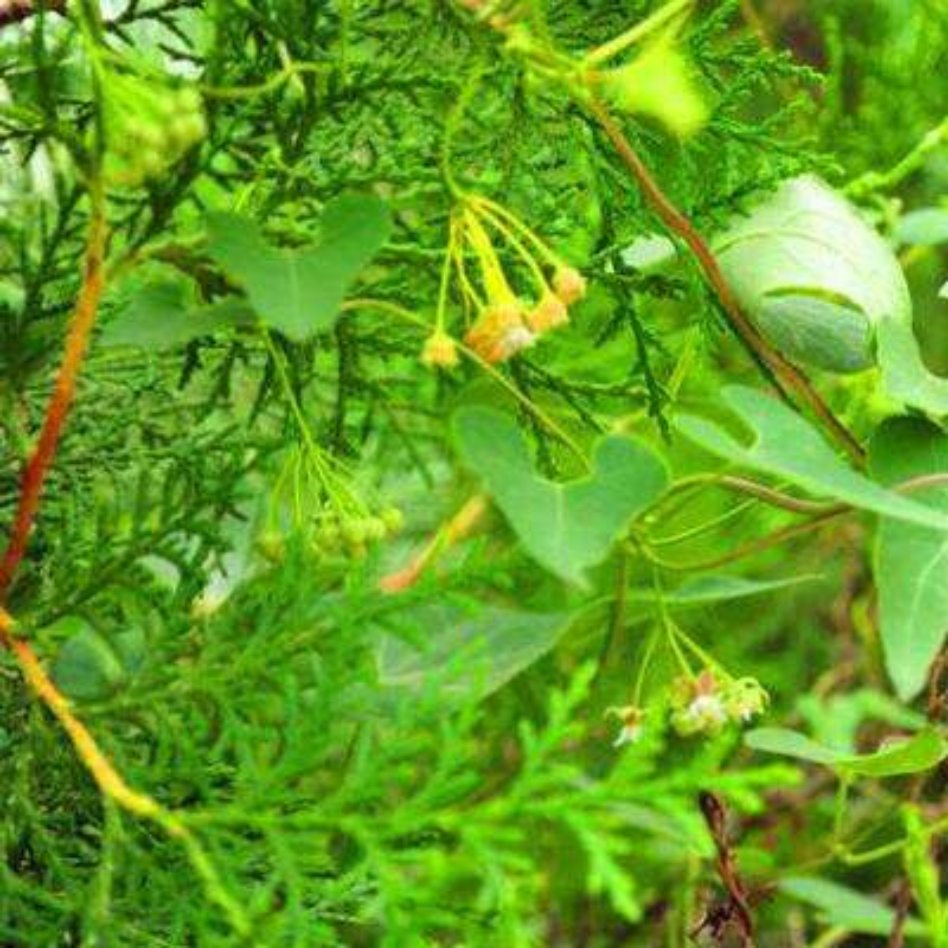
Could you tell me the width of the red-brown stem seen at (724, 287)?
approx. 0.002 metres
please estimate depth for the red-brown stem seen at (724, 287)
approx. 0.458 metres
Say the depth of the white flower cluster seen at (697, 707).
approx. 0.448 metres
